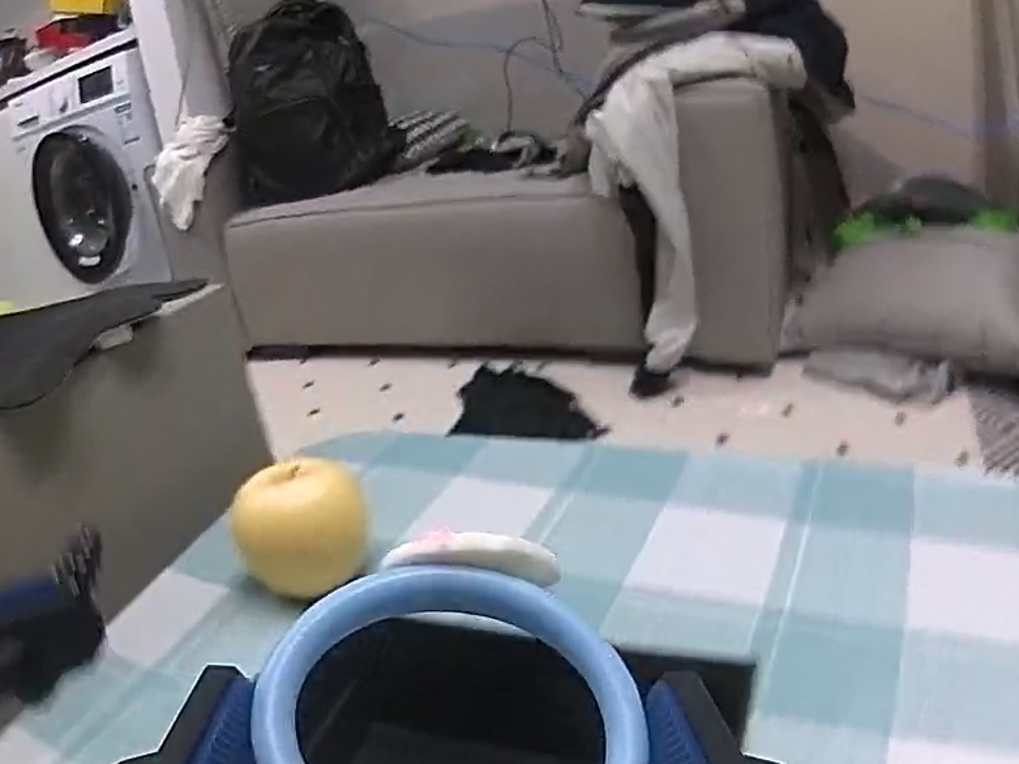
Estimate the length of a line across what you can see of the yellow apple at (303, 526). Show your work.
Actual size ≈ 7.3 cm
Edge pixels: (242, 555), (365, 498)
Apparent size = √((365 - 242)² + (555 - 498)²) = 136 px
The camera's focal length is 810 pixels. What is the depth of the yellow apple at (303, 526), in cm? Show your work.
Distance from the camera = focal length × actual size / apparent size = 810 × 7.3 / 136 = 43.5 cm
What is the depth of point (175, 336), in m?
0.543
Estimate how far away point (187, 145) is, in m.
1.596
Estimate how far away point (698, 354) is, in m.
1.358
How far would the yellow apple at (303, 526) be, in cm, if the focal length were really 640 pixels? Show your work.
Distance from the camera = focal length × actual size / apparent size = 640 × 7.3 / 136 = 34.4 cm
